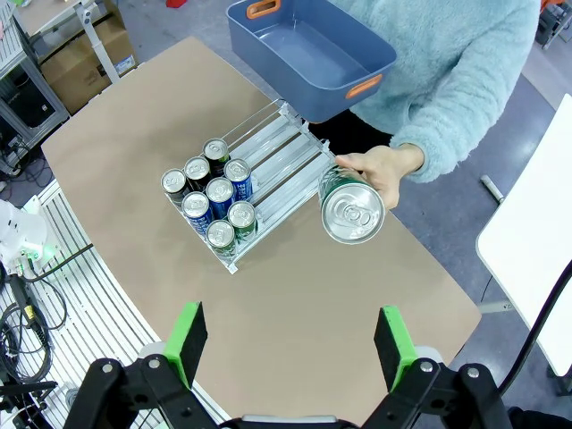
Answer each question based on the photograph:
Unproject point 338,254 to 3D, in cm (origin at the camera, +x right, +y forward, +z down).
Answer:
(12.2, 71.9, 6.9)

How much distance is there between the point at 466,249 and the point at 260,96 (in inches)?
60.36

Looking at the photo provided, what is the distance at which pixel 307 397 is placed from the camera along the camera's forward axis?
2.055ft

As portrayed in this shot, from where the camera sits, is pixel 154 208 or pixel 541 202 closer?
pixel 154 208

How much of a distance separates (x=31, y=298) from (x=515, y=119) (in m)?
3.135

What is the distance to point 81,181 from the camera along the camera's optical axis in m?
0.732

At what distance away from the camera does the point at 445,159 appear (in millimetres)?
471

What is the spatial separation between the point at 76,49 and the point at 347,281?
79.48 inches

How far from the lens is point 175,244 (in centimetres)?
70.4

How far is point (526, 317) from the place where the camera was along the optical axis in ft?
2.306

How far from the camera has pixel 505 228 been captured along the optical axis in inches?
30.53

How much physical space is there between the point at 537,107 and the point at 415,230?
1940 millimetres

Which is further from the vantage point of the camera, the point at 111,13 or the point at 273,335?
the point at 111,13

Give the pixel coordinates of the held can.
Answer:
(350, 210)

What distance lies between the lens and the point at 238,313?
2.198 feet

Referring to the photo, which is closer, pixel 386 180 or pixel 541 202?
pixel 386 180

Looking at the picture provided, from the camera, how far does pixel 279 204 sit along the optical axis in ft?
2.432

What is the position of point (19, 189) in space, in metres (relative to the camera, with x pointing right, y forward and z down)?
(-1.741, 1.593, -0.228)

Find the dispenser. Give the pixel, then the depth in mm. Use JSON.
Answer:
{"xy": [278, 152], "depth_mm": 780}
